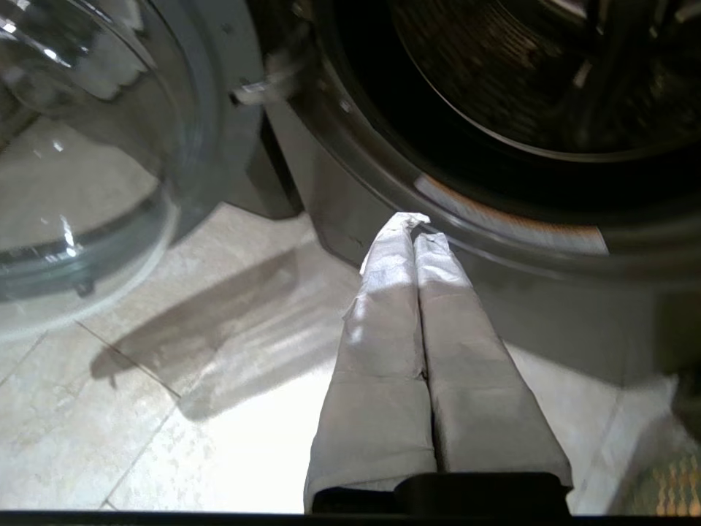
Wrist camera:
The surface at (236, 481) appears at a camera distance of 80 centimeters.
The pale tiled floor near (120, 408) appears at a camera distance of 89 centimeters.
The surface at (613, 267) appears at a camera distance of 51 centimeters.
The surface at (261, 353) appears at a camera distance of 90 centimeters.
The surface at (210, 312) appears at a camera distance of 95 centimeters.
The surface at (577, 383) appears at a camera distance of 79 centimeters.
